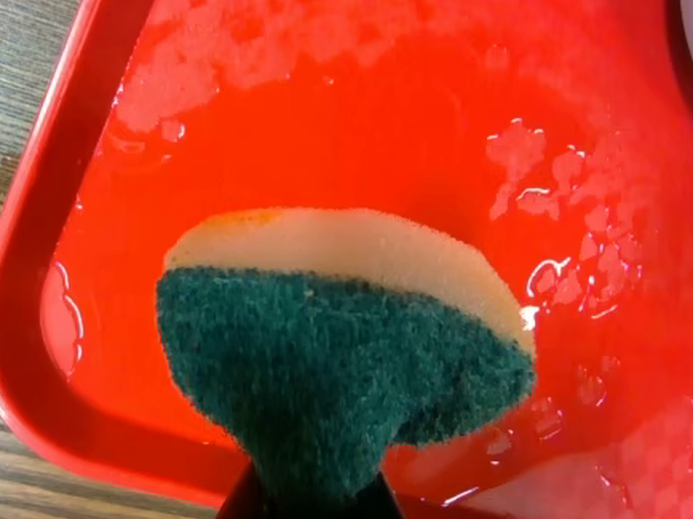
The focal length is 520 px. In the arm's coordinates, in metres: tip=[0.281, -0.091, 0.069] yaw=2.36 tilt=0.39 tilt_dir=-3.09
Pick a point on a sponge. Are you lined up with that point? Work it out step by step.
Sponge: at (339, 345)
Where the gripper would land: (247, 334)
Error right in the picture ≈ -0.002 m
Error up in the picture ≈ 0.029 m (measured parallel to the ground, though from here the point appears below the landing spot)
Picture right, in the arm's axes = (cos(yaw), sin(yaw)) = (cos(2.36), sin(2.36)) = (-0.710, 0.704)
Picture up, in the arm's axes = (-sin(yaw), cos(yaw)) = (-0.704, -0.710)
Move = error right × picture right + error up × picture up = -0.002 × (-0.710, 0.704) + 0.029 × (-0.704, -0.710) = (-0.019, -0.022) m
Goal = tip + move = (0.281, -0.091) + (-0.019, -0.022) = (0.262, -0.113) m
Distance to move = √((-0.019)² + (-0.022)²) = 0.029 m
Lined up (within 0.02 m)? 0.029 ≥ 0.02, so no
